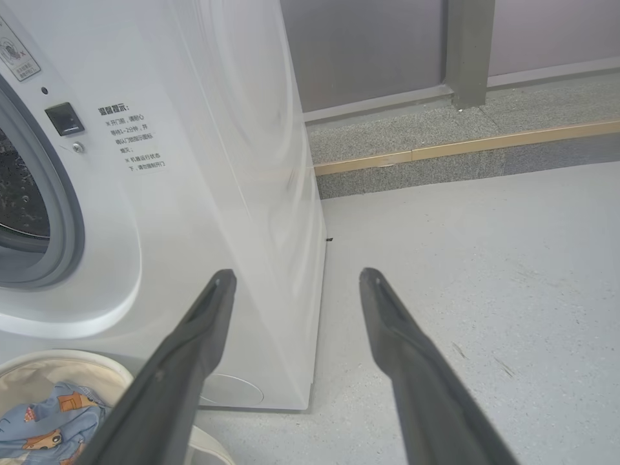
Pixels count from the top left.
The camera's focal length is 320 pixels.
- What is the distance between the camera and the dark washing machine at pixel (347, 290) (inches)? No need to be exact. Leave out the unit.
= dark washing machine not visible
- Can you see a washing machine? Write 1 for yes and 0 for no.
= 1
